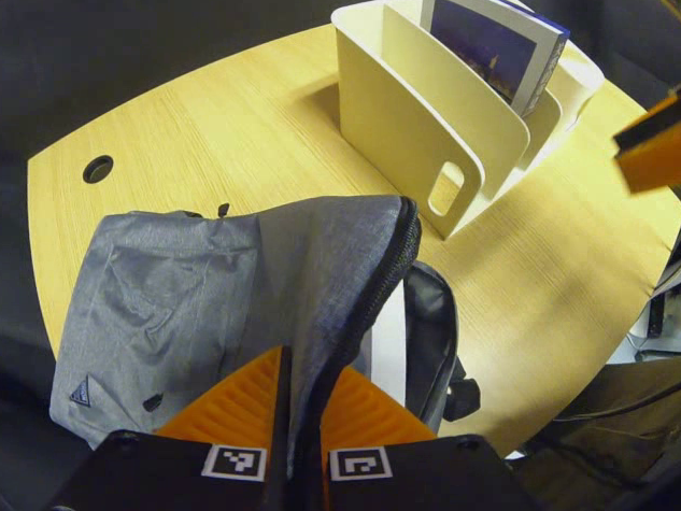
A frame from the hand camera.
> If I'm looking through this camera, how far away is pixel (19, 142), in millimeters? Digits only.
353
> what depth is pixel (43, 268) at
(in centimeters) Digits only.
34.2
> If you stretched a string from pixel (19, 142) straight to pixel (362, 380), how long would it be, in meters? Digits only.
0.637
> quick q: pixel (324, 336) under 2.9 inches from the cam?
No.
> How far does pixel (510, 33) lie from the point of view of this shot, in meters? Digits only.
0.232
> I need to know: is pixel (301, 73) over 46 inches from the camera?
No.
